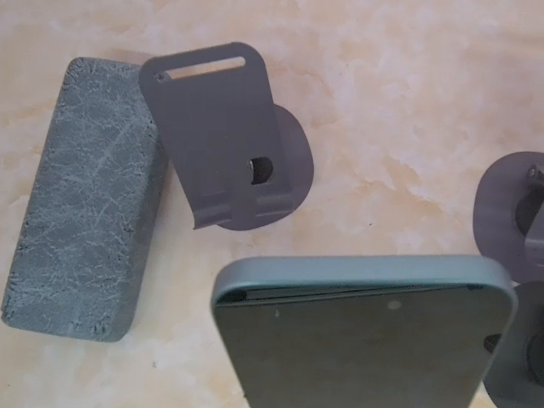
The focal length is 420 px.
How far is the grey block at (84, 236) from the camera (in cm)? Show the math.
Physical size ~ 15.8 cm
Edges: (61, 336), (126, 63)
Size in pixels = sqrt((126 - 61)**2 + (336 - 63)**2) = 281 px
Distance = focal length * physical size / size in pixels = 420 * 15.8 / 281 = 23.6 cm
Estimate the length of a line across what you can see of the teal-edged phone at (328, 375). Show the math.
Physical size ~ 6.8 cm
Edges: (237, 375), (483, 375)
Size in pixels = 483 - 237 = 246 px
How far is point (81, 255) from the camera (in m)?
0.238
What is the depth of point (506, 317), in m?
0.096
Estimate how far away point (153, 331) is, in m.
0.259
